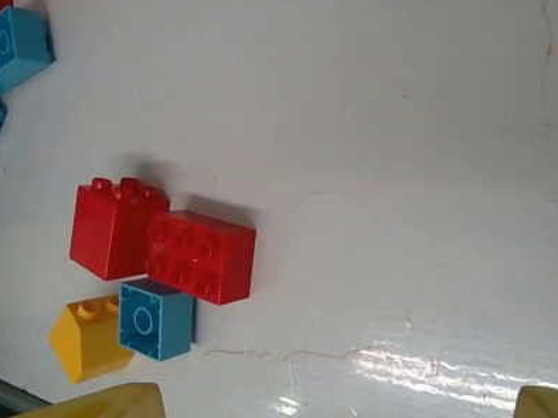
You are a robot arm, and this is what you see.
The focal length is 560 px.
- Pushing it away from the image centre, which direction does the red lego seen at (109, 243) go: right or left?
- left
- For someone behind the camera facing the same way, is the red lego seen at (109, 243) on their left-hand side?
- yes
